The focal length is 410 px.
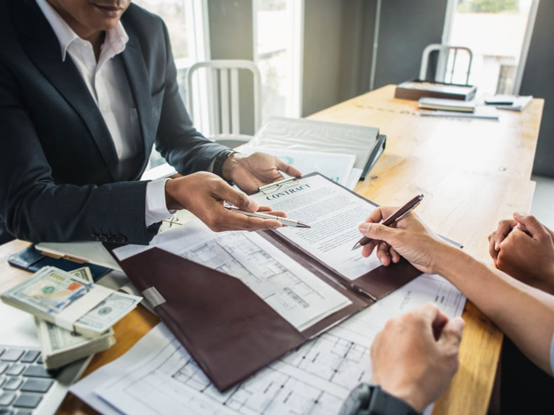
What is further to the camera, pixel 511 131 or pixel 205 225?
pixel 511 131

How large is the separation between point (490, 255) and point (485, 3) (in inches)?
148

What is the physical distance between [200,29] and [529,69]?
285 cm

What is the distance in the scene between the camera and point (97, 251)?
817 millimetres

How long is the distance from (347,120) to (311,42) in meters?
2.39

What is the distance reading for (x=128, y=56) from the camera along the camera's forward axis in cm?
120

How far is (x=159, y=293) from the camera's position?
67cm

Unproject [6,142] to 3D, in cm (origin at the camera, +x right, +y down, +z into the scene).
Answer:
(-56, -14, 87)

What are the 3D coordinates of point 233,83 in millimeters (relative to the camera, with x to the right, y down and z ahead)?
(-248, -703, 2358)

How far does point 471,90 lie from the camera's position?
2.40 metres

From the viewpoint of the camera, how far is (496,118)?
205 centimetres

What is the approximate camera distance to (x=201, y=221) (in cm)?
89

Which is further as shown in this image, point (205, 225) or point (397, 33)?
point (397, 33)

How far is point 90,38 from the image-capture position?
3.74 ft

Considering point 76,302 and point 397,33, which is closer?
point 76,302

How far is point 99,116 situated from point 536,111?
227cm

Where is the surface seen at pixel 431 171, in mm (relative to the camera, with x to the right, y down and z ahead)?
(516, -118, 1378)

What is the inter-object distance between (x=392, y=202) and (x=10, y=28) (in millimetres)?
1022

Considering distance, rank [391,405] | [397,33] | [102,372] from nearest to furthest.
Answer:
[391,405] < [102,372] < [397,33]

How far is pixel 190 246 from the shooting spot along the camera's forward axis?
2.62ft

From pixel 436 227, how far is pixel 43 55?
40.0 inches

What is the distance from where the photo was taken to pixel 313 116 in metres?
2.04

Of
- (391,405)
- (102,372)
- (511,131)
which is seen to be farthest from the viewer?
(511,131)
